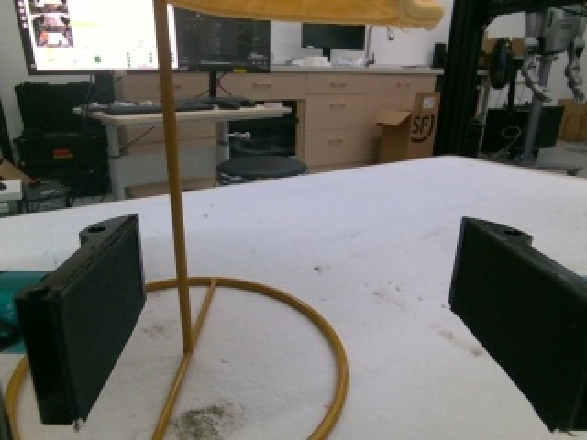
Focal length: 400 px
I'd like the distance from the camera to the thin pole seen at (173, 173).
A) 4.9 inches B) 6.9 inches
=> B)
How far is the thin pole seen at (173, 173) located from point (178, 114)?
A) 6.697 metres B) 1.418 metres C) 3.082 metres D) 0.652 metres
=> B)
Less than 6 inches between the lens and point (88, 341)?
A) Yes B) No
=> A)
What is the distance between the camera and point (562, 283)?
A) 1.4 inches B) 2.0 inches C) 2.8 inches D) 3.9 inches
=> C)
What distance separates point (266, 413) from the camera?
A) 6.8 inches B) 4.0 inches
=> A)
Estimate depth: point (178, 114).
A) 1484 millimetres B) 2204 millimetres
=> A)
